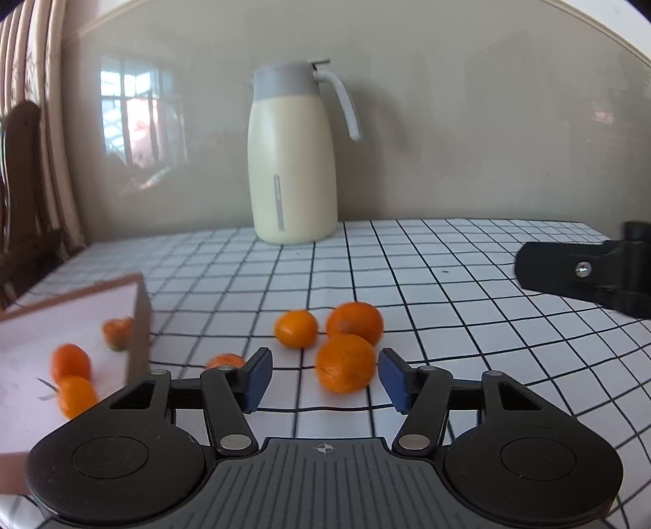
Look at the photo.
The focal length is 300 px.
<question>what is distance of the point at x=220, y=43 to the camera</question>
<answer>0.408 metres</answer>
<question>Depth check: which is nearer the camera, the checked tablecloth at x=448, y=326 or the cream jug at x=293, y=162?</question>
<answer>the checked tablecloth</answer>
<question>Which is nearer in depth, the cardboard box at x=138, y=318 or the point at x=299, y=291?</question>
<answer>the cardboard box at x=138, y=318</answer>
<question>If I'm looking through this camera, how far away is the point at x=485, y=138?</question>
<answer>0.480 metres</answer>
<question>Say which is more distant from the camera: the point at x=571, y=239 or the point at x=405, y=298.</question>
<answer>the point at x=571, y=239</answer>
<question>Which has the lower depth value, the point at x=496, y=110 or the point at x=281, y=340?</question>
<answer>the point at x=281, y=340</answer>
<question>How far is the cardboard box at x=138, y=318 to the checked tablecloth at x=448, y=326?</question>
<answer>0.265 metres</answer>
